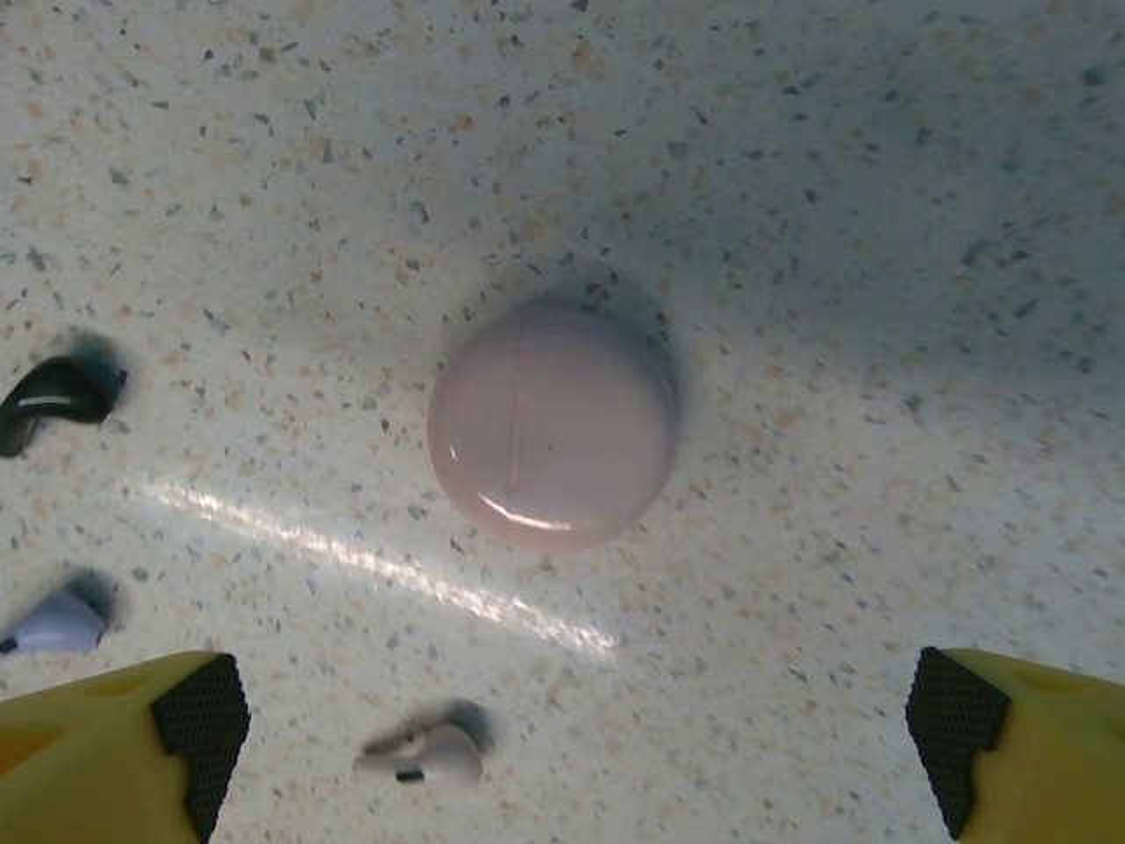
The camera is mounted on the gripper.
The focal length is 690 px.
- The pale pink earbud at (424, 758) from the closed pink case at (554, 428), distance?
- About 8.7 cm.
- From this vantage point, how far off is the pale pink earbud?
- About 16.1 cm.
- What distance is the closed pink case from the camera at?
- About 13.7 cm.
- For a 10 cm opening, is the closed pink case narrow enough?
- Yes.
